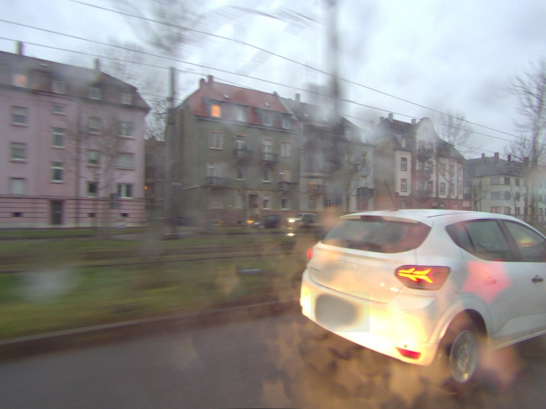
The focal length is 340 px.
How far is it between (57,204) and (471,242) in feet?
118

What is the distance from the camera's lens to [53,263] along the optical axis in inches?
293

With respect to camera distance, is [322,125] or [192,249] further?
[192,249]

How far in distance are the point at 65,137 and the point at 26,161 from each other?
3872 mm

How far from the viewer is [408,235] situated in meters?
2.73

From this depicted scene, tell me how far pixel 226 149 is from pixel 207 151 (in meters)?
2.50

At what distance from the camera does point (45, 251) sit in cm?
955

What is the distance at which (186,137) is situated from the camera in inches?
1647

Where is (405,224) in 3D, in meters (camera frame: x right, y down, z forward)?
(1.08, 0.16, 2.77)

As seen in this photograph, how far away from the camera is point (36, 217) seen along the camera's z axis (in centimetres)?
3008

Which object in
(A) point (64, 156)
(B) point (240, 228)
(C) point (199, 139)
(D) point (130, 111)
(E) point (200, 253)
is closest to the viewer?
(D) point (130, 111)

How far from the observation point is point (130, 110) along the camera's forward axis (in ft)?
16.5

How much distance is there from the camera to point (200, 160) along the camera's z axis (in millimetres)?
38762

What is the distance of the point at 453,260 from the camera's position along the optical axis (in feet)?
9.37

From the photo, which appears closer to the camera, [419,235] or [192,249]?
[419,235]

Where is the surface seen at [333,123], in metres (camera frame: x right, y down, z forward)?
(1.18, -1.52, 6.60)

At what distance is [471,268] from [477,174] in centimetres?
8762

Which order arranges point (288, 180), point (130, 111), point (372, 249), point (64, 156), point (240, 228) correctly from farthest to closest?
point (288, 180), point (64, 156), point (240, 228), point (130, 111), point (372, 249)

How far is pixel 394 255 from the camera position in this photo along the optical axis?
8.62 ft

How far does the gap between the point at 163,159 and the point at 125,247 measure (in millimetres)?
6938

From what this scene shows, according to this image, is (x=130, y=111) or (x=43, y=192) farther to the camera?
(x=43, y=192)

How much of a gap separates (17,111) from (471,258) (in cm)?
3752

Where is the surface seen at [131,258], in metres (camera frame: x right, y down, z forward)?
(-3.63, 1.33, 8.56)
